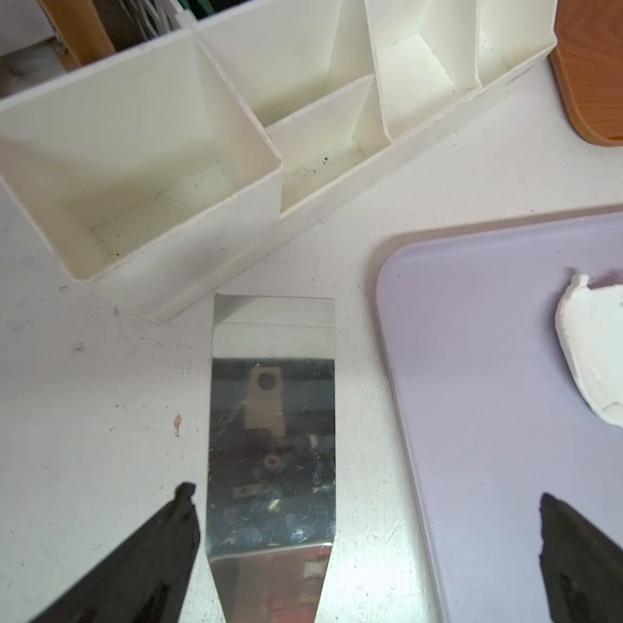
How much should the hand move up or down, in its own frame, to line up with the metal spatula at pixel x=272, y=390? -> It's 4.4 cm down.
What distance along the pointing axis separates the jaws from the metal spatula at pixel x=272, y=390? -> Approx. 10.9 cm.
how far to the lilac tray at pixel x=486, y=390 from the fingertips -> Close to 17.4 cm.
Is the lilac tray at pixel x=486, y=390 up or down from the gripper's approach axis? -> The gripper should go down.
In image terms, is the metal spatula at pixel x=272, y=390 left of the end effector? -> yes
